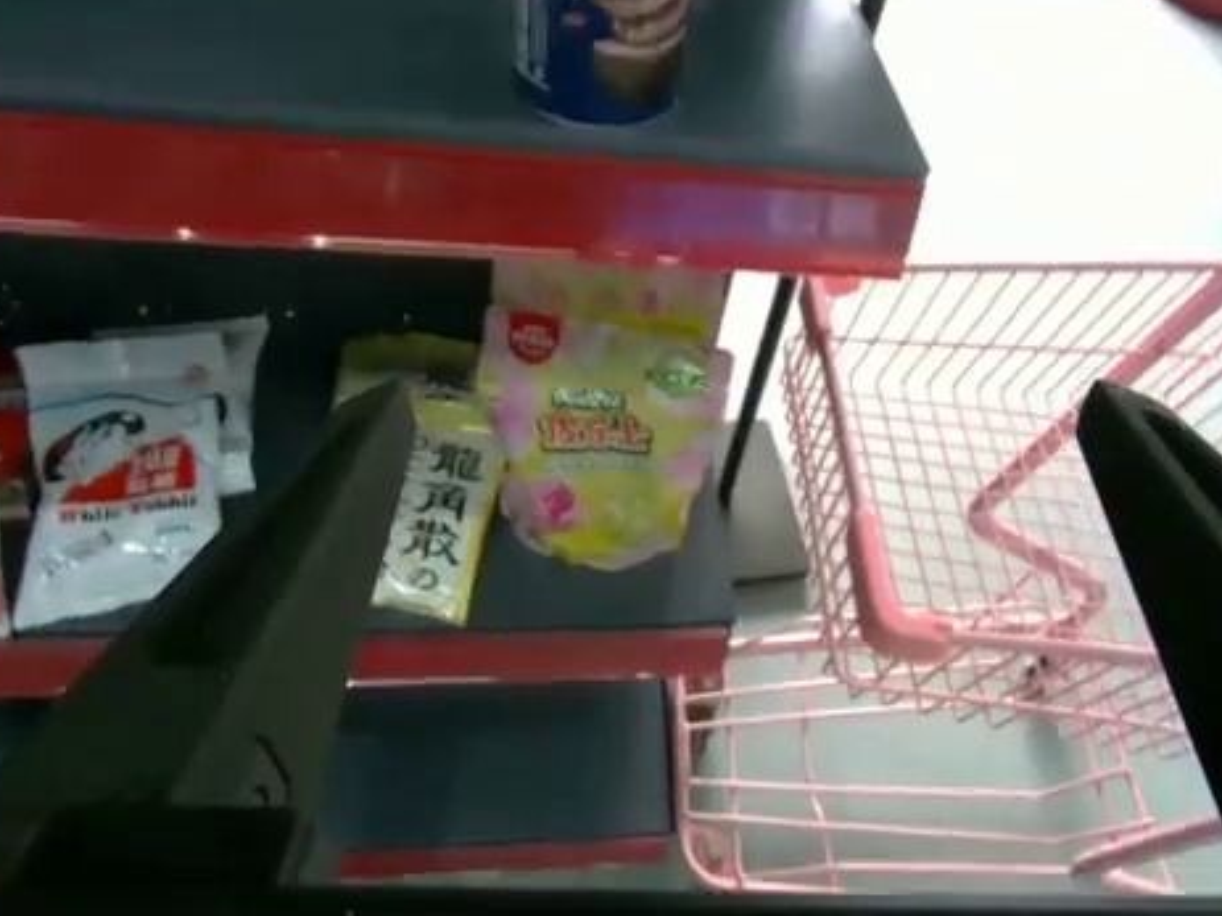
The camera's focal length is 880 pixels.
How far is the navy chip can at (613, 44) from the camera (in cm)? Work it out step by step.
Actual size ≈ 6.0 cm
Edge pixels: (515, 44), (682, 44)
Apparent size = 682 - 515 = 167 px
Depth = focal length * actual size / apparent size = 880 * 6.0 / 167 = 31.6 cm
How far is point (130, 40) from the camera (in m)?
0.33
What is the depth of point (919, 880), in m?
1.02
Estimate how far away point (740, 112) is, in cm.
34.8
